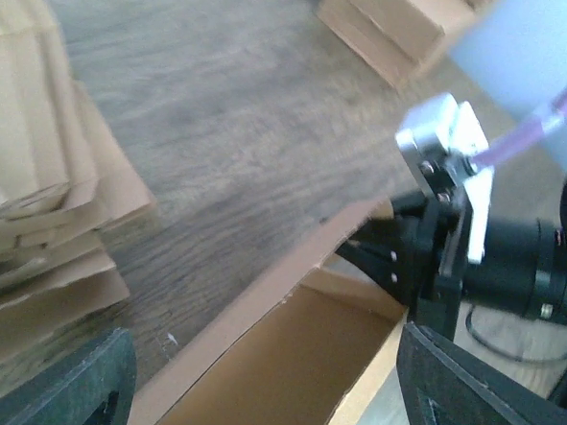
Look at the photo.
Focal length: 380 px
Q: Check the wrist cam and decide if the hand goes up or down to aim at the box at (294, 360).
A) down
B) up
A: A
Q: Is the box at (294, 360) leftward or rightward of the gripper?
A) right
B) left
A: A
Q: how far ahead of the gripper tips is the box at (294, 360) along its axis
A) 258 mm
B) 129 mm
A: B
